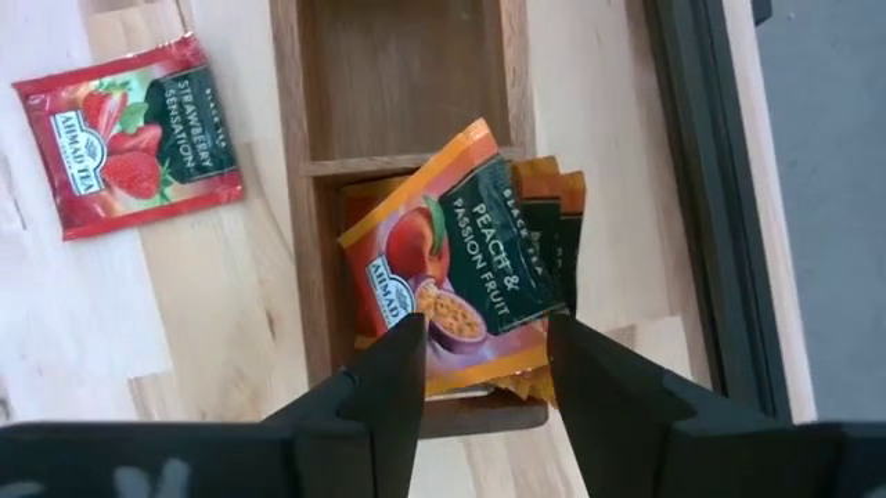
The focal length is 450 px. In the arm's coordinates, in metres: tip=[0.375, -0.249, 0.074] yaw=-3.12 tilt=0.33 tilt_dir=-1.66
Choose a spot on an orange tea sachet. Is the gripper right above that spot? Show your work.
Orange tea sachet: pixel (457, 263)
Where the gripper would land: (480, 320)
Error right in the picture ≈ -0.007 m
Error up in the picture ≈ 0.015 m
Picture right, in the arm's axes = (cos(yaw), sin(yaw)) = (cos(-3.12), sin(-3.12)) = (-1.000, -0.022)
Picture up, in the arm's axes = (-sin(yaw), cos(yaw)) = (0.022, -1.000)
Move = error right · picture right + error up · picture up = -0.007 · (-1.000, -0.022) + 0.015 · (0.022, -1.000) = (0.007, -0.015) m
Target = tip + move = (0.375, -0.249) + (0.007, -0.015) = (0.382, -0.264) m
Distance to move = √(0.007² + (-0.015)²) = 0.017 m
Lined up (within 0.02 m)? 0.017 < 0.02, so yes
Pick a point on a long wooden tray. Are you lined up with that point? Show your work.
Long wooden tray: pixel (298, 208)
Where the gripper would land: (480, 320)
Error right in the picture ≈ -0.055 m
Error up in the picture ≈ 0.031 m
Picture right, in the arm's axes = (cos(yaw), sin(yaw)) = (cos(-3.12), sin(-3.12)) = (-1.000, -0.022)
Picture up, in the arm's axes = (-sin(yaw), cos(yaw)) = (0.022, -1.000)
Move = error right · picture right + error up · picture up = -0.055 · (-1.000, -0.022) + 0.031 · (0.022, -1.000) = (0.056, -0.030) m
Target = tip + move = (0.375, -0.249) + (0.056, -0.030) = (0.431, -0.279) m
Distance to move = √(0.056² + (-0.030)²) = 0.064 m
Lined up (within 0.02 m)? 0.064 ≥ 0.02, so no
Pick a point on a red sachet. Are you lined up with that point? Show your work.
Red sachet: pixel (132, 132)
Where the gripper would land: (480, 320)
Error right in the picture ≈ -0.131 m
Error up in the picture ≈ 0.064 m
Picture right, in the arm's axes = (cos(yaw), sin(yaw)) = (cos(-3.12), sin(-3.12)) = (-1.000, -0.022)
Picture up, in the arm's axes = (-sin(yaw), cos(yaw)) = (0.022, -1.000)
Move = error right · picture right + error up · picture up = -0.131 · (-1.000, -0.022) + 0.064 · (0.022, -1.000) = (0.132, -0.061) m
Target = tip + move = (0.375, -0.249) + (0.132, -0.061) = (0.507, -0.310) m
Distance to move = √(0.132² + (-0.061)²) = 0.145 m
Lined up (within 0.02 m)? 0.145 ≥ 0.02, so no
